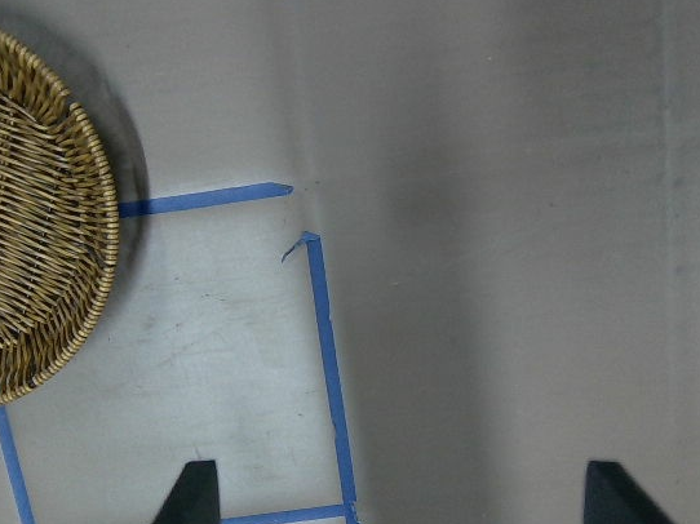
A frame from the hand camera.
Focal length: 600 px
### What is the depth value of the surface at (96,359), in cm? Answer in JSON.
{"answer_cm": 40.5}

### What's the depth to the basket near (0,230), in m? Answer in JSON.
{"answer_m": 0.384}

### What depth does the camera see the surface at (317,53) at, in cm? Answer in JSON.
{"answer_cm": 37.8}

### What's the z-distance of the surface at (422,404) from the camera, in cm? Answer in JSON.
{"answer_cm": 41.7}

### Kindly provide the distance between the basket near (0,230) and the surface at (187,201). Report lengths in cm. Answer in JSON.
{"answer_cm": 12.2}

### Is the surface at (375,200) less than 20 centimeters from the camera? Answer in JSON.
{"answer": false}

